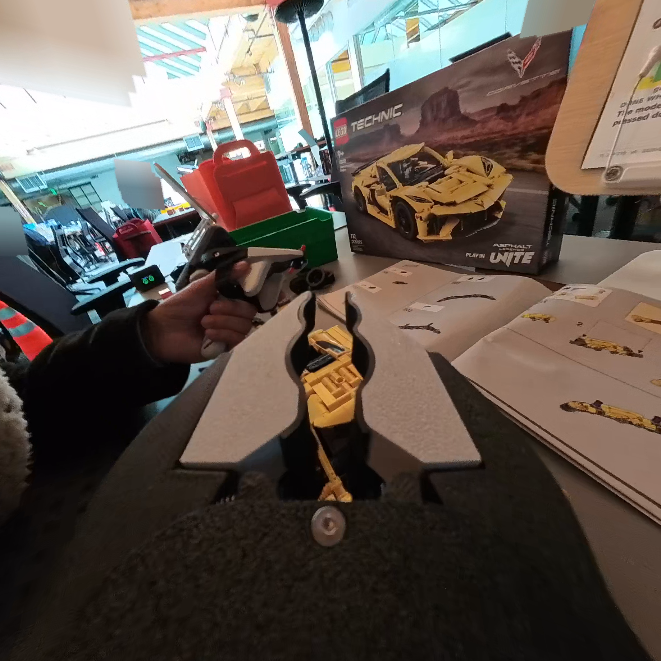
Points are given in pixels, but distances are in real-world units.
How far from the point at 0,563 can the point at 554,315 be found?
497 millimetres

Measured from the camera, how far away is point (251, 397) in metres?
0.080

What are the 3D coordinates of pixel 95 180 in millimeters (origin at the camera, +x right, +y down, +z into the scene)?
(-3953, -2521, 4882)

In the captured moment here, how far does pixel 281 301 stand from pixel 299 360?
1.432 feet

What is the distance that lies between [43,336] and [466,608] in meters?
2.565

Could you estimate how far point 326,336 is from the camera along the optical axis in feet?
1.007

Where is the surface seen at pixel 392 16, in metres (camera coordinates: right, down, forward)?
(0.940, -4.749, 4.303)

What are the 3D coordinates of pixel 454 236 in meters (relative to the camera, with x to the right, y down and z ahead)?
(0.194, -0.148, 0.452)

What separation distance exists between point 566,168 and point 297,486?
380 millimetres

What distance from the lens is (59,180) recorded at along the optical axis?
4.693 metres

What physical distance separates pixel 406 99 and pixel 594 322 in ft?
1.260

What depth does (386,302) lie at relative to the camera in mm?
428

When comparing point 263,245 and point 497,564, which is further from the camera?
point 263,245

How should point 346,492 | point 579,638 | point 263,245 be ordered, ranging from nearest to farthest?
point 579,638, point 346,492, point 263,245

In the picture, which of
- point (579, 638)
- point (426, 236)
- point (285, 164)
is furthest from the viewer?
point (285, 164)

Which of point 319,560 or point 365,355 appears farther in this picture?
point 365,355

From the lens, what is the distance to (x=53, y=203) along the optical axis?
471.1cm

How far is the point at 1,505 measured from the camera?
0.246 m

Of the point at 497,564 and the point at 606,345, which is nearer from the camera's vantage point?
the point at 497,564

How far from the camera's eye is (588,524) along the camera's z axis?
16.3 centimetres

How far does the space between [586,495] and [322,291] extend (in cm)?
43.3

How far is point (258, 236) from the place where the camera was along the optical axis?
76.1cm

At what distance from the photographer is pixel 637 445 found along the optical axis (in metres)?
0.185
